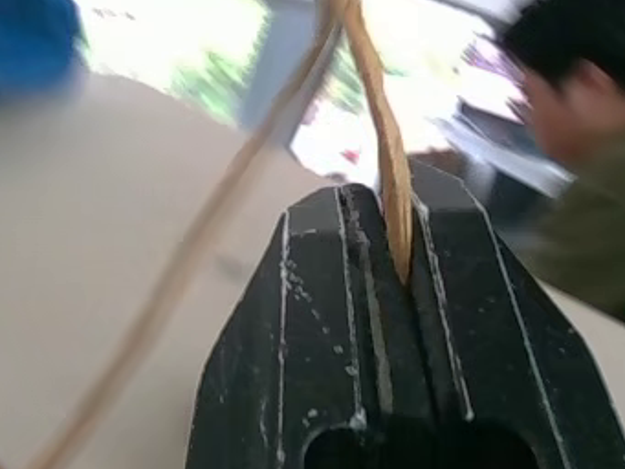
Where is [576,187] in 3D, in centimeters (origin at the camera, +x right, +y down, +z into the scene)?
(32.8, -5.9, 90.4)

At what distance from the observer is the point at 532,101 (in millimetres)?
1022

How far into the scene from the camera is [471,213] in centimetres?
7.5

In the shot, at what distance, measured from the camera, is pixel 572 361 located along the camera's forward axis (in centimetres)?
6.3

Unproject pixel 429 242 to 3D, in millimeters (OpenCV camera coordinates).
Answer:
(11, 1, 71)

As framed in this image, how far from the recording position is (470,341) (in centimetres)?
6.3

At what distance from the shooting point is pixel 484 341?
63 mm

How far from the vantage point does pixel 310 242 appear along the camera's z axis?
74 mm

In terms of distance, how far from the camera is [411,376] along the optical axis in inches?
2.45

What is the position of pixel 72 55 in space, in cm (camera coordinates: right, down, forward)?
(-21.9, -16.3, 64.2)

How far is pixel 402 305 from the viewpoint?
2.69 inches

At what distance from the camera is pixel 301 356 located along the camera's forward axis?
0.203 ft
